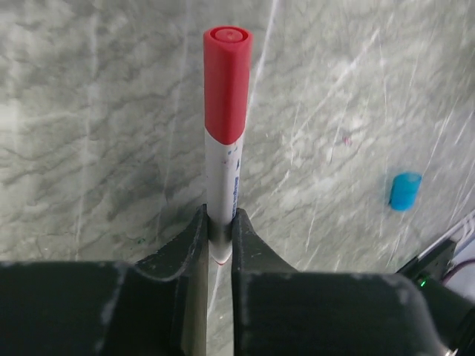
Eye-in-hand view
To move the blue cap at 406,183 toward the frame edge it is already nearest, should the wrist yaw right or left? left
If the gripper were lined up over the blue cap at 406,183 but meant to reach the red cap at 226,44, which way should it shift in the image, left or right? left
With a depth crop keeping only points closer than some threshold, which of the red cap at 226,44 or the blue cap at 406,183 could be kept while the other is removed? the red cap
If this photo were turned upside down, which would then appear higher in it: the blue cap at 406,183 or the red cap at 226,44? the blue cap
